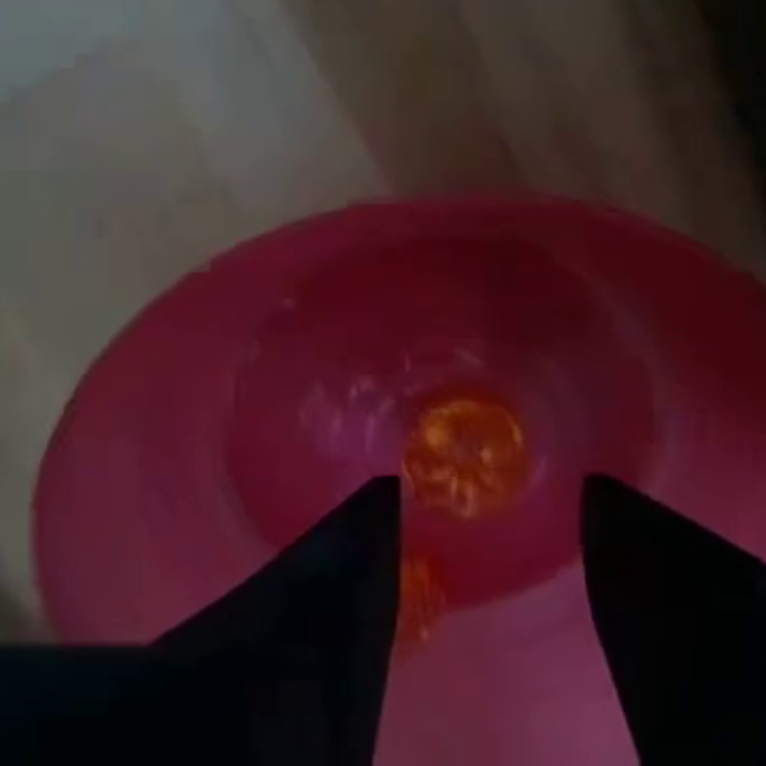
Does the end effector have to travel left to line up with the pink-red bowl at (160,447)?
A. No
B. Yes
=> B
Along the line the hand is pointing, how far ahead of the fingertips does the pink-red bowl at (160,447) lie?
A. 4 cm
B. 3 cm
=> B
